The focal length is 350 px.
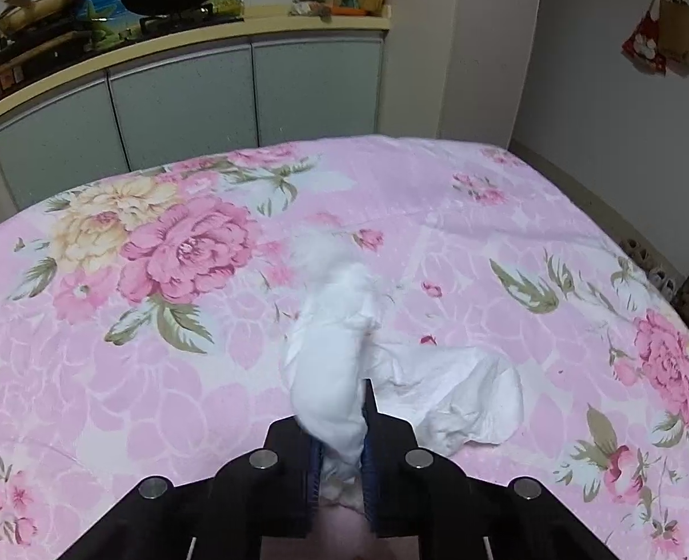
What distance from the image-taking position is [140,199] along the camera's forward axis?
20.5cm

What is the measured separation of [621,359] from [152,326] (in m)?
0.238

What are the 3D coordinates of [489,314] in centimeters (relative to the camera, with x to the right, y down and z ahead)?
(7.0, 1.6, 16.1)

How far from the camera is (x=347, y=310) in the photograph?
9.9 cm

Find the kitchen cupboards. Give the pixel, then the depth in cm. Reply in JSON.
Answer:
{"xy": [187, 104], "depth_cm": 74.0}

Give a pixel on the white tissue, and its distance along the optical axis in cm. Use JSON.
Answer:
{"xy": [336, 360], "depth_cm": 9.0}

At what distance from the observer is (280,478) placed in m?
0.071

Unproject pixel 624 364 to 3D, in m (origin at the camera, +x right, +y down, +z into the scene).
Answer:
(0.150, 0.041, 0.140)

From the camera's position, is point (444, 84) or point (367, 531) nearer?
point (367, 531)

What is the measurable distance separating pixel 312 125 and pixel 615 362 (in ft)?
3.188

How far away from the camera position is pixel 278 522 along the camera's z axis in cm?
6.0

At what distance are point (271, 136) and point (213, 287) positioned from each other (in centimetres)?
86.7

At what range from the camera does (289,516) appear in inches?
2.37

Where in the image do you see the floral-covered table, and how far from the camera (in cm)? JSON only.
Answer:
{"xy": [107, 384], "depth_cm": 12.1}

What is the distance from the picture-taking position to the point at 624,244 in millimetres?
1362

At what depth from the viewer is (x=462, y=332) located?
15.3cm

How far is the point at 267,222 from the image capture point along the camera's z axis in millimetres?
195

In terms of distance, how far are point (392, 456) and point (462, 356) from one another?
6.7 centimetres

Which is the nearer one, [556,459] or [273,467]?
[273,467]

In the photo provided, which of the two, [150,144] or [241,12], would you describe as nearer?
[150,144]
